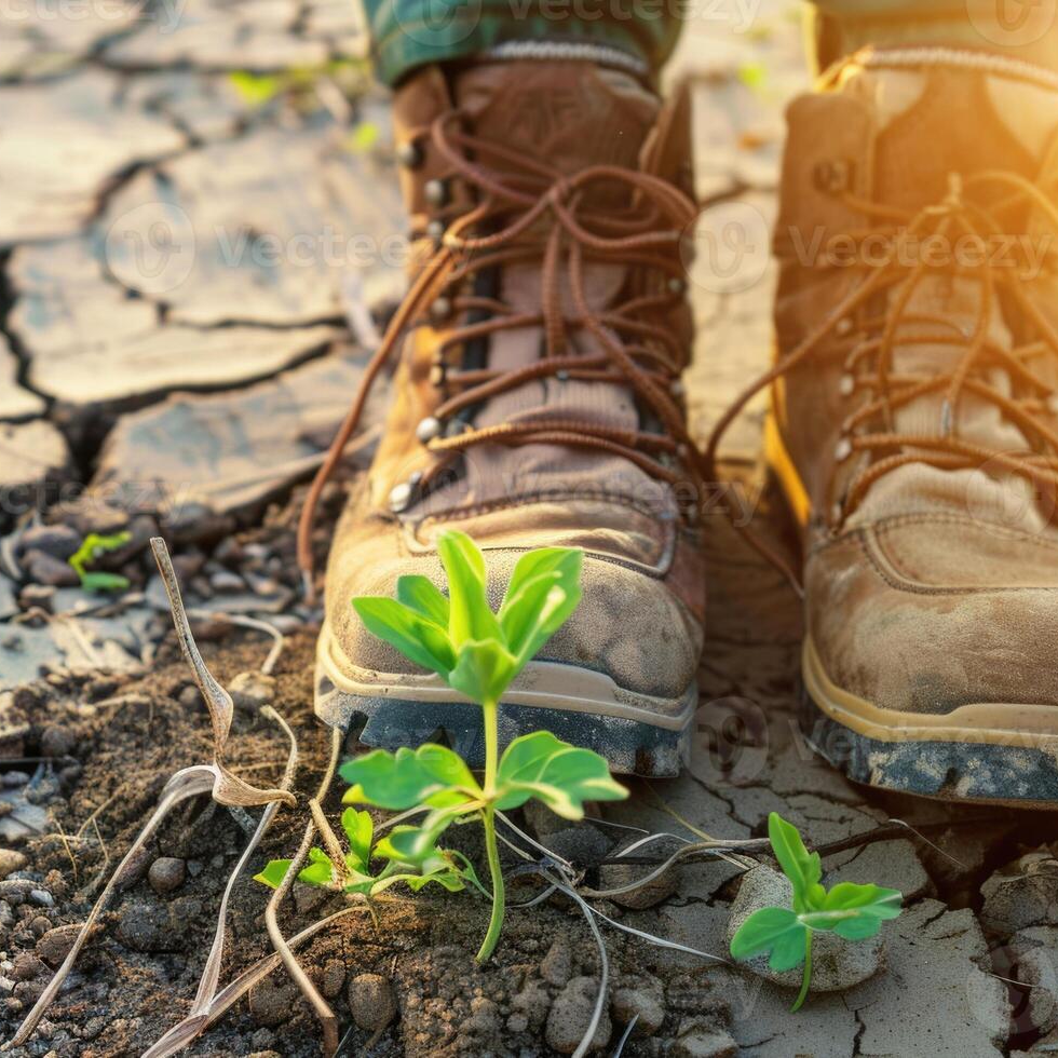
Q: Please identify which of the sprout with green leaves at [484, 680] and the boot tongue at [565, 144] is nearest the camera.
A: the sprout with green leaves
Q: Could you tell me the width of the sprout with green leaves at [484, 680]?
A: 6.7 cm
Q: How far off is the rubber outsole at [999, 763] from the knotted shoelace at [563, 271]?
A: 20.5 cm
Q: Along whichever side is longest, how long is the sprout with green leaves at [484, 680]?
A: 9.8 cm
Q: Determine the length of the small stone at [827, 947].
A: 4.0 cm
